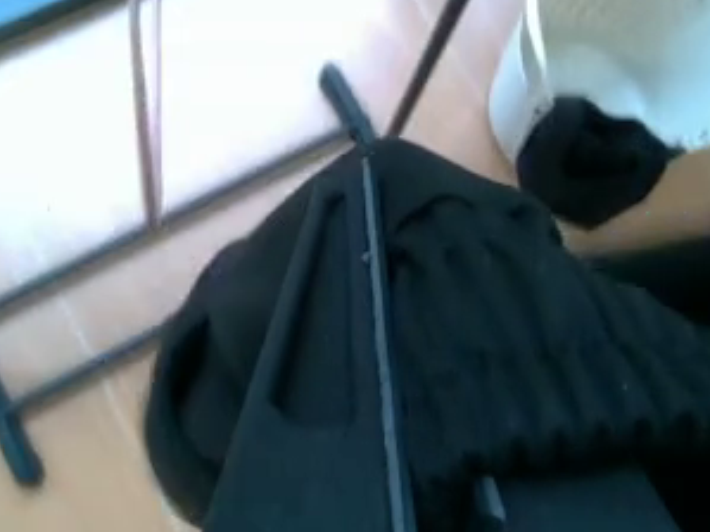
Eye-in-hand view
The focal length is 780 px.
Measured from the camera, point 100,43 is 4 ft away.
Point 70,464 has a depth from the camera of 4 ft.
From where the picture was taken, point 324,34 is about 4 ft away.
In this image, the depth of point 414,119 is roughly 4 ft.
Along the camera's viewing axis, point 364,119 is 4 ft out.
The distance from the camera to point 98,136 is 4 ft.
Taking depth into account, point 70,464 and point 98,20 are 2 ft apart.
